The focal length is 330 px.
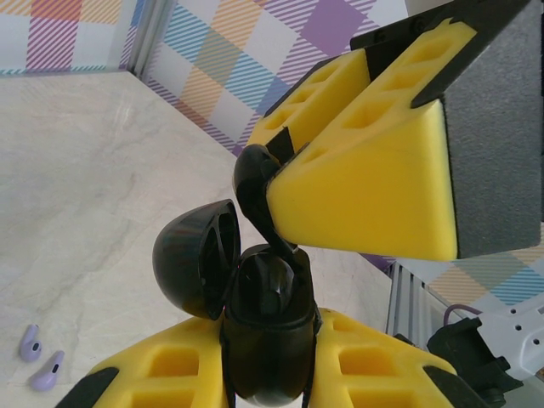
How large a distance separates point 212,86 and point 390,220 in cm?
74.0

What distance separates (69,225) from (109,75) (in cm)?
41.6

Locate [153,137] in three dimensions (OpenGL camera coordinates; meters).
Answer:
(-0.202, 0.121, -0.593)

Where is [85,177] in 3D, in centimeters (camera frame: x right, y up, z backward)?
(-24.4, 3.7, -44.4)

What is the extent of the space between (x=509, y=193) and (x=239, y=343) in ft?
0.217

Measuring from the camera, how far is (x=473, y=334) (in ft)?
1.237

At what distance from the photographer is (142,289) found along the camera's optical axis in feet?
1.216

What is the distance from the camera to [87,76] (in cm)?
62.3

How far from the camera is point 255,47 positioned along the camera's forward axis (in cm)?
67.6

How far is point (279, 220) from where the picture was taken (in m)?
0.076

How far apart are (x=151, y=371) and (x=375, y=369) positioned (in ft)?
0.142

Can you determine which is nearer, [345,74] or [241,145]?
[345,74]

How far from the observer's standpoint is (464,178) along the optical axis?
0.065 metres

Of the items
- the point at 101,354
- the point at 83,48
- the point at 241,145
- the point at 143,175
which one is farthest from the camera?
the point at 241,145

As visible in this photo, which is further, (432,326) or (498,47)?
(432,326)

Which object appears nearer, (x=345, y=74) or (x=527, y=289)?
(x=345, y=74)

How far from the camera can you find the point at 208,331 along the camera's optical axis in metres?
0.073

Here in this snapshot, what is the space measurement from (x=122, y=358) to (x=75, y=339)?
11.57 inches

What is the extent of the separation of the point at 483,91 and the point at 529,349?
1.296 feet

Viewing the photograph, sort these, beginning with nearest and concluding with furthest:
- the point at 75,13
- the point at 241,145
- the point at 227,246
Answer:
the point at 227,246, the point at 75,13, the point at 241,145

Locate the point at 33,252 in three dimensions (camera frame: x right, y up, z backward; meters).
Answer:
(-0.238, -0.049, -0.337)

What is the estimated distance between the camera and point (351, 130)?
70mm

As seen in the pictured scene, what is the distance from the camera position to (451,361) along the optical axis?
1.244 feet
